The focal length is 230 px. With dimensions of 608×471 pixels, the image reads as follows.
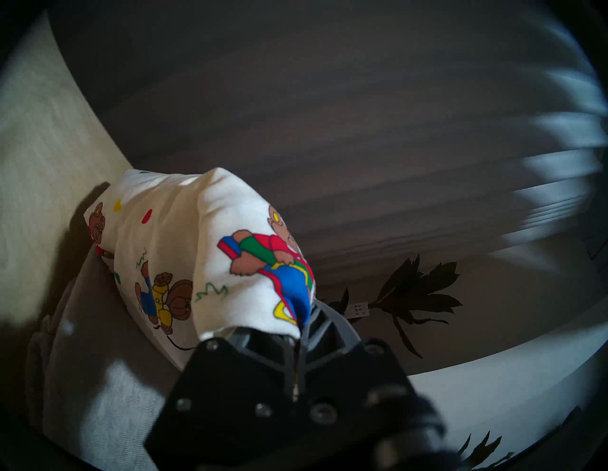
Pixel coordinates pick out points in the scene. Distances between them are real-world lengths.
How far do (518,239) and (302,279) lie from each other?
6.251ft

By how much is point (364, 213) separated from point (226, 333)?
98.2 centimetres

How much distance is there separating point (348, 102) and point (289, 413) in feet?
2.46

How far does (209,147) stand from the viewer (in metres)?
0.73

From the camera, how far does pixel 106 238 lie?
0.15 metres

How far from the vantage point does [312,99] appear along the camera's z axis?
0.64m

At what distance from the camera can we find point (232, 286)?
3.73 inches

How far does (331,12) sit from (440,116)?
0.47m

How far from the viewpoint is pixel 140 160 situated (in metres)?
0.75

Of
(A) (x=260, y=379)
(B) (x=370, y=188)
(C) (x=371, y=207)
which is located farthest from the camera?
(C) (x=371, y=207)

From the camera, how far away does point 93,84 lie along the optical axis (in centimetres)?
52.9

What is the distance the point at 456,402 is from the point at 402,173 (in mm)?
836

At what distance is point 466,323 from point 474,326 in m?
0.05

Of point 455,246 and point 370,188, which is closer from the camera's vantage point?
point 370,188

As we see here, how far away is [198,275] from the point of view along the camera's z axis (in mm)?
100

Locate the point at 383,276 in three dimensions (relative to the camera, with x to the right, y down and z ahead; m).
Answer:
(0.451, 0.227, 1.216)

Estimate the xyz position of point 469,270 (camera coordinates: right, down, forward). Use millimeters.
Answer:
(1057, 224, 1330)

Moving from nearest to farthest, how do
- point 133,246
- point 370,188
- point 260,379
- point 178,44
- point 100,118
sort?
point 260,379
point 133,246
point 178,44
point 100,118
point 370,188

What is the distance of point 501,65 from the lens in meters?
0.55

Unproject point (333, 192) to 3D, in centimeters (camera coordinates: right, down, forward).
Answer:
(13.5, -16.4, 90.6)

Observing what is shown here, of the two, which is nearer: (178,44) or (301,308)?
(301,308)

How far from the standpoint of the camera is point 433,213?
3.429 ft

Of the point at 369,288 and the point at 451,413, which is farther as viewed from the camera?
the point at 369,288
